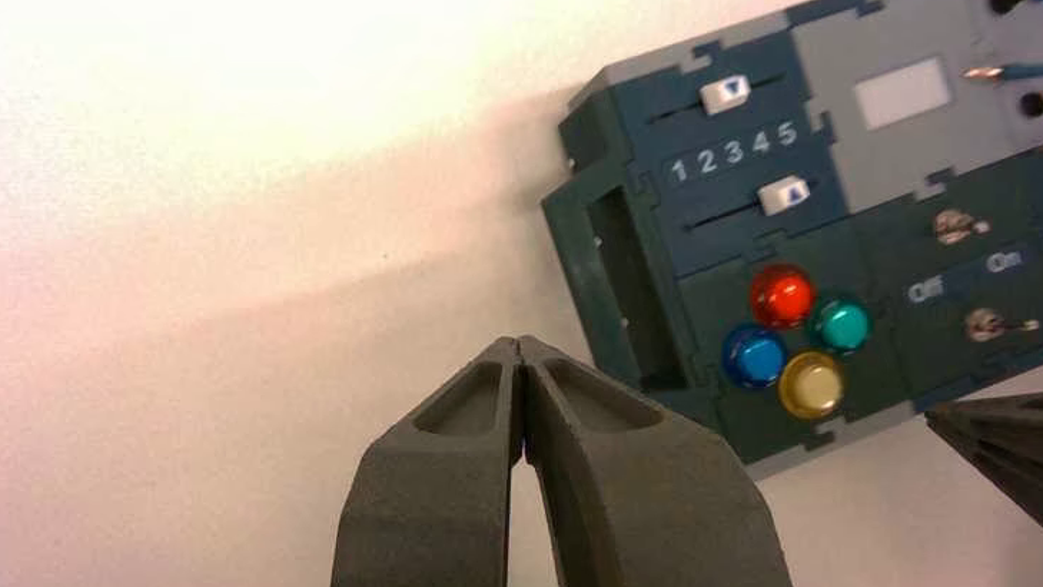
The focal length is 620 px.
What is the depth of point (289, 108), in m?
0.356
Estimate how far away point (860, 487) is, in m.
0.402
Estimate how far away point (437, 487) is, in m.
0.075
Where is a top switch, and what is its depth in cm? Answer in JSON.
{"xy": [724, 93], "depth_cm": 29.0}
